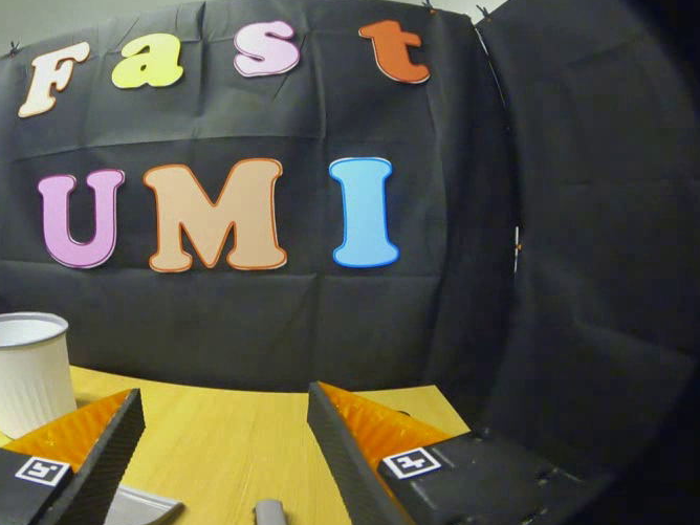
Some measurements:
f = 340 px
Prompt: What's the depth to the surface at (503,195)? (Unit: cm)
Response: 65

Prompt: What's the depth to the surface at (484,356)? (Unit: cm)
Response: 69

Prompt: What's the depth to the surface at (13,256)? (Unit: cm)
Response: 42

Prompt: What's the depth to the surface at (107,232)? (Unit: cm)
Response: 48

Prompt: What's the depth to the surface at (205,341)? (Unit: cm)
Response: 53

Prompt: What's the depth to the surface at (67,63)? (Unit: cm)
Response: 41

